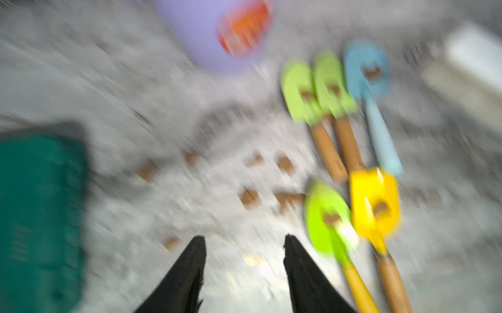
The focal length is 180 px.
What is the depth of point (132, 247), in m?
0.27
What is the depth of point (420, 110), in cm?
28.8
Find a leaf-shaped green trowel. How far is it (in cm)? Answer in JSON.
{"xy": [332, 233], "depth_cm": 25.9}
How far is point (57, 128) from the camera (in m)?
0.30
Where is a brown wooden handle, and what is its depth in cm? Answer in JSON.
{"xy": [323, 141], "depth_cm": 26.3}
